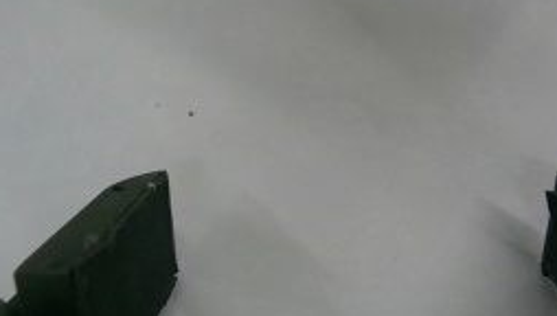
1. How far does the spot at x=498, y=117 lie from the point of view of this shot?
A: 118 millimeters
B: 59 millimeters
A: 118 millimeters
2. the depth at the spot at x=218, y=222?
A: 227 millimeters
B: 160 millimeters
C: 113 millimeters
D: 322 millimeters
C: 113 millimeters
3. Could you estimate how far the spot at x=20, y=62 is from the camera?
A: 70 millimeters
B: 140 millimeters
B: 140 millimeters
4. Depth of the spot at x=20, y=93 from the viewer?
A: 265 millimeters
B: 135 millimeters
B: 135 millimeters
